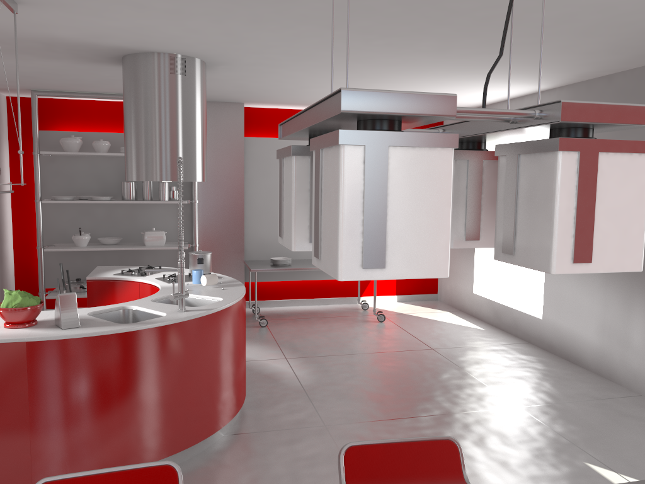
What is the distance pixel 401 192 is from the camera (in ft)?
1.51

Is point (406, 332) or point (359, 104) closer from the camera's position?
point (359, 104)

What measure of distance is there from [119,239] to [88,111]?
163cm

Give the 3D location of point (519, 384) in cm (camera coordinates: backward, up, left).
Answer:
(-468, -119, -165)

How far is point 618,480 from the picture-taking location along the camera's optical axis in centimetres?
316

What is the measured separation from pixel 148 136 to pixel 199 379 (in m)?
1.93

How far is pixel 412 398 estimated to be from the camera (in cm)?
433

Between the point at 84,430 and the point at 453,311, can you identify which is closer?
the point at 84,430

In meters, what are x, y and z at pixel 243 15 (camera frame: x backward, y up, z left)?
(-3.19, 1.29, 0.45)

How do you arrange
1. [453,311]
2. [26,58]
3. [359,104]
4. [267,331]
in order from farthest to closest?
[453,311] > [267,331] > [26,58] > [359,104]

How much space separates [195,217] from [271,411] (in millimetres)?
3043

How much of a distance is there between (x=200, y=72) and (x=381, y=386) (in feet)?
9.53

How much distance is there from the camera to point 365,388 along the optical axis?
453 centimetres

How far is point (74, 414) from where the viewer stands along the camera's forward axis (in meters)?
2.85

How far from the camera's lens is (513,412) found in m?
4.09

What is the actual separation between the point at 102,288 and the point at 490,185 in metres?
4.31

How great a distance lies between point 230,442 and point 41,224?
3815 millimetres

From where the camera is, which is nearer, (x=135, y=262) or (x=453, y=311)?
(x=135, y=262)

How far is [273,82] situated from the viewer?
209 inches

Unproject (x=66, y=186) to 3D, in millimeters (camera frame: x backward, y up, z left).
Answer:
(-6412, 633, 2939)

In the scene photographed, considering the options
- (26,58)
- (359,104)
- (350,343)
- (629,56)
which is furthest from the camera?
(350,343)

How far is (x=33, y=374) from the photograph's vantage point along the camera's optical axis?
9.09 ft

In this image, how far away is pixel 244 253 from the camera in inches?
275
